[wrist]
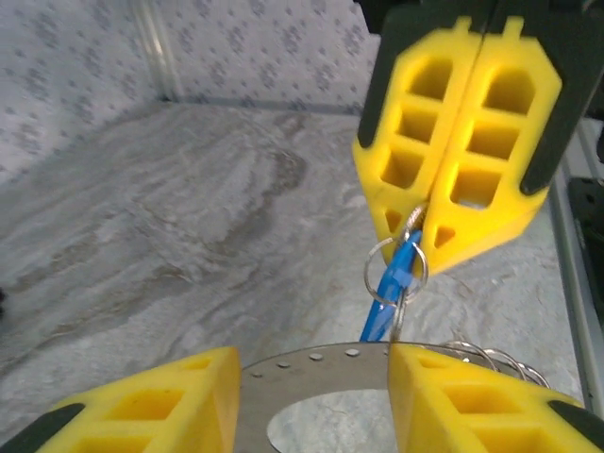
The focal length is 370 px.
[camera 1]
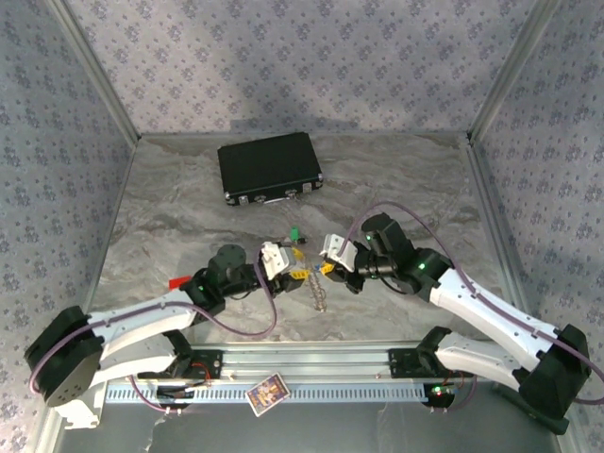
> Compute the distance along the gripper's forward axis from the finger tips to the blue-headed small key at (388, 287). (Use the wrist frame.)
0.012 m
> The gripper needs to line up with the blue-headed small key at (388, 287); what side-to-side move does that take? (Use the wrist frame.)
0.020 m right
